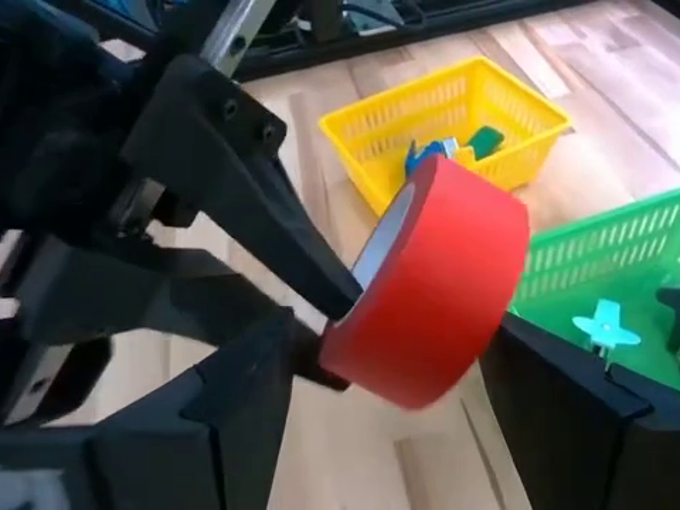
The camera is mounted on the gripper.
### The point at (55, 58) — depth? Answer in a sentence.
The distance from the camera to the point at (55, 58) is 108mm.

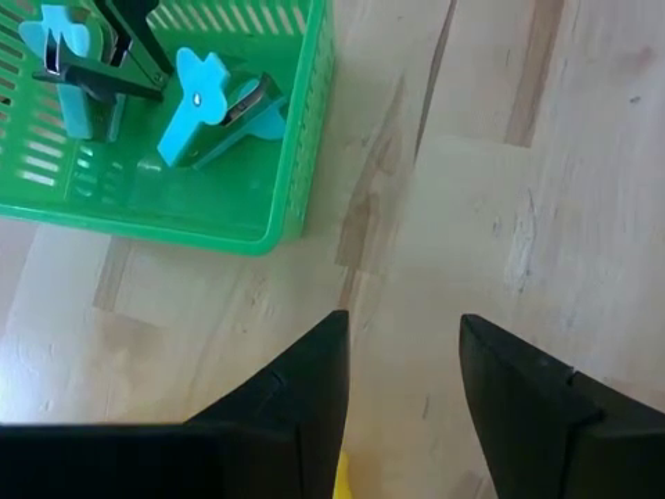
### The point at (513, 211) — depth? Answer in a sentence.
The distance from the camera to the point at (513, 211) is 173mm.

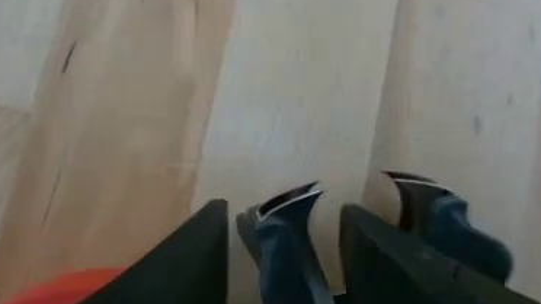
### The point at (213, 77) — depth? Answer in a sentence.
The distance from the camera to the point at (213, 77) is 116mm.

